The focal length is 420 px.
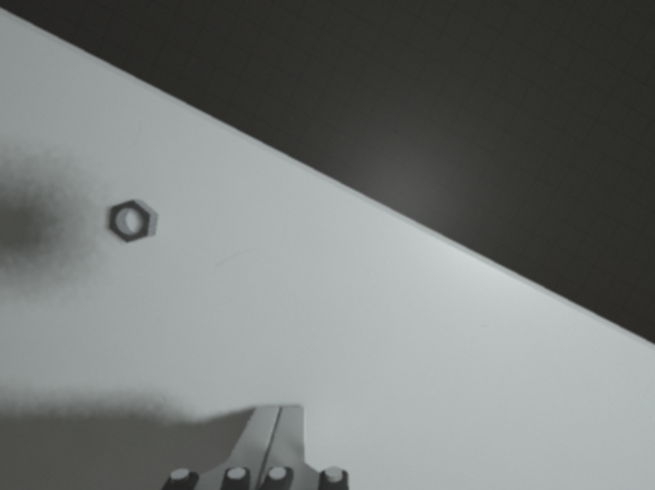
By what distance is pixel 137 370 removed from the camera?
0.157 meters

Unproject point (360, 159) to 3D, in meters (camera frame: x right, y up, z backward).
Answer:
(0.068, 0.164, -0.846)

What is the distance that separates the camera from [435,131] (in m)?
0.839

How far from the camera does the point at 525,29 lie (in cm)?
82.0

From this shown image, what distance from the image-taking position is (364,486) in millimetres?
159

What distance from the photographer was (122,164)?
0.151 m

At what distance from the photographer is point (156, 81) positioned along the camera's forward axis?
2.767 feet

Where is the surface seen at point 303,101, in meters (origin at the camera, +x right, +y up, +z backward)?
(-0.043, 0.272, -0.840)

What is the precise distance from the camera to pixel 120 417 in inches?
6.26

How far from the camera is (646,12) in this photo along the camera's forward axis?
2.667 ft
